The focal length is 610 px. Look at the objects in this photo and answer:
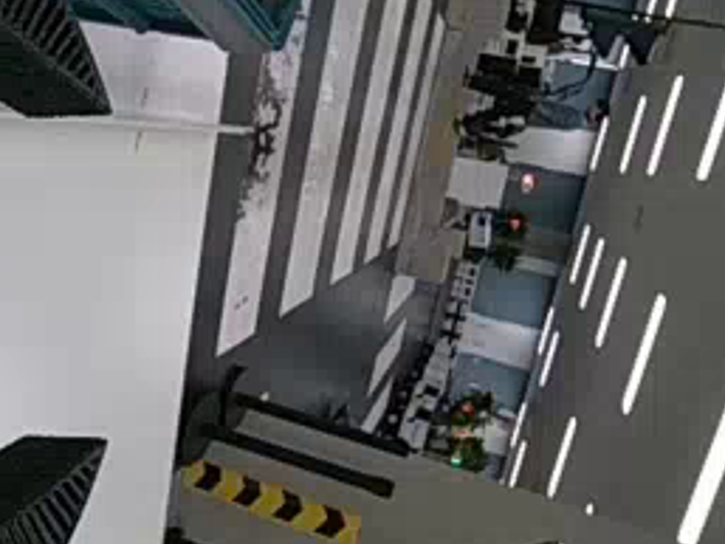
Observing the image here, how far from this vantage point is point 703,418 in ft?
14.313

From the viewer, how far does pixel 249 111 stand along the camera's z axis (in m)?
2.397

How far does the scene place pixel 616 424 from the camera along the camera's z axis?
6.518 metres

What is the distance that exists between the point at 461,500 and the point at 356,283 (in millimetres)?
2514

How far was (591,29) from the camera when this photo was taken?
19.628 feet

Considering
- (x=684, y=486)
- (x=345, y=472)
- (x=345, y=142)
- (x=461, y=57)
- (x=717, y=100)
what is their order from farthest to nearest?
(x=461, y=57) > (x=717, y=100) > (x=684, y=486) > (x=345, y=142) > (x=345, y=472)

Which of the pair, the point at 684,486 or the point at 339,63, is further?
the point at 684,486

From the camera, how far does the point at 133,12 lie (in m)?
0.355

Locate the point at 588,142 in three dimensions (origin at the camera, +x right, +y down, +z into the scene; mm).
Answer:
(4836, -2804, 13474)

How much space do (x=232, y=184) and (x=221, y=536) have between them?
153.1 cm

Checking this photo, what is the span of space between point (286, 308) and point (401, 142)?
8.255ft

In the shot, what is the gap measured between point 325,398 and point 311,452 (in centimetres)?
203.1

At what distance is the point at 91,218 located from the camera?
0.474 meters

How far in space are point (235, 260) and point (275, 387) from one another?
1.257 meters

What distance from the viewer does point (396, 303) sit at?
24.839 ft

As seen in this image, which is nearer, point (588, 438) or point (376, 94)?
point (376, 94)

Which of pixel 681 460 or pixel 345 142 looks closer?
pixel 345 142

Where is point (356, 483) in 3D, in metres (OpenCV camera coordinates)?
(-0.026, 0.839, 2.417)

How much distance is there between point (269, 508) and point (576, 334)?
28.403 feet

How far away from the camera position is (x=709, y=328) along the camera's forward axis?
469.0 centimetres

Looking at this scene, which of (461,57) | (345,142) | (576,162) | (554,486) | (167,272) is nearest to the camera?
(167,272)

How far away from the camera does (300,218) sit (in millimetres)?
3323

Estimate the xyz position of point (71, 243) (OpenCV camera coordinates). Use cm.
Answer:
(-22.5, -2.2, 45.9)
